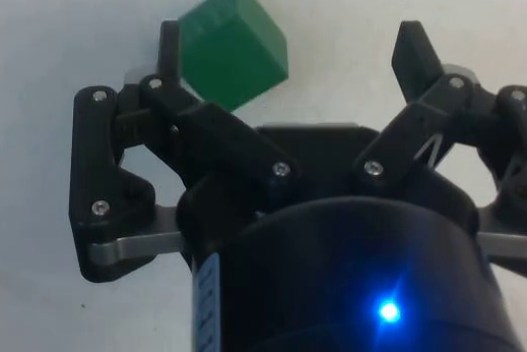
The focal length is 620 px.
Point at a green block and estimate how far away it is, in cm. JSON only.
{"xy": [235, 49], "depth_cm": 33.2}
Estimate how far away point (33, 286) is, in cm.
52.5
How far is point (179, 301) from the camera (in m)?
0.528
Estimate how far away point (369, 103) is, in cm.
40.7
